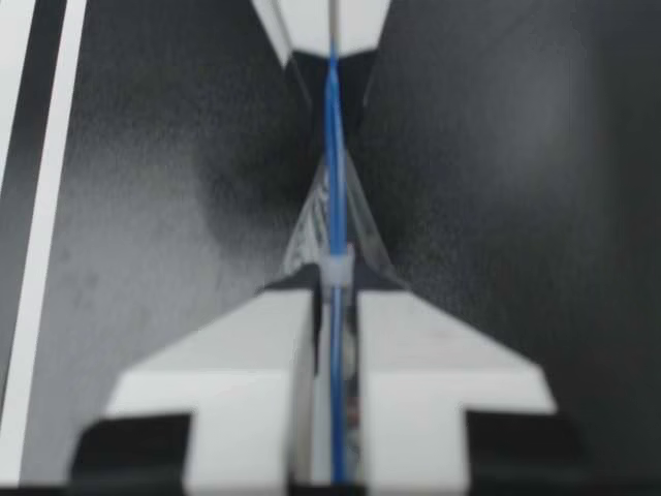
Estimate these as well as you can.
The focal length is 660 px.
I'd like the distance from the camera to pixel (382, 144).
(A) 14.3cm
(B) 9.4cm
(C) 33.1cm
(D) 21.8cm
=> C
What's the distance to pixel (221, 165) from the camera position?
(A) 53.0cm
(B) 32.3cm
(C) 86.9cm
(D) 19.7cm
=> B
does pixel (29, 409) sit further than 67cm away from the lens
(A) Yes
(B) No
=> B
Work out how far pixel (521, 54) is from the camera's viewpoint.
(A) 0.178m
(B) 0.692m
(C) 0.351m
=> C
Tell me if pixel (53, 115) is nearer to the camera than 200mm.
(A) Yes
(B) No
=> B
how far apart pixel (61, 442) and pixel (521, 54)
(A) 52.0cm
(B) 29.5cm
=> B
